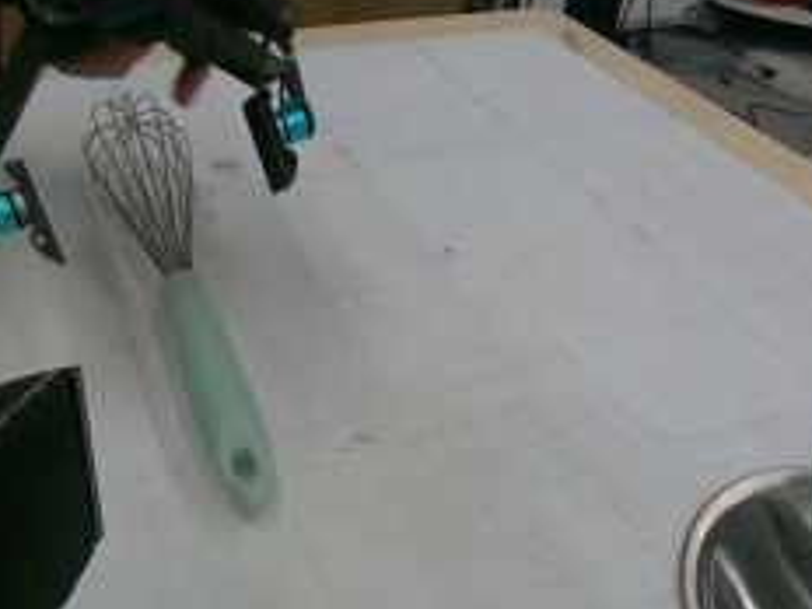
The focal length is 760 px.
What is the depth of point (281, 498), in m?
0.288
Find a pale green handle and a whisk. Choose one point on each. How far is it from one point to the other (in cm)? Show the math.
Pale green handle: at (222, 400), depth ≈ 29.6 cm
Whisk: at (134, 145), depth ≈ 49.0 cm
Offset in the image plane ≈ 18.2 cm
Depth offset = 49.0 - 29.6 = 19.4 cm
Distance = √(offset in the image plane² + depth offset²) = √(18.2² + 19.4²) = 26.6 cm
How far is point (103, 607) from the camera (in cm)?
25.1
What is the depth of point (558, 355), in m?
0.357
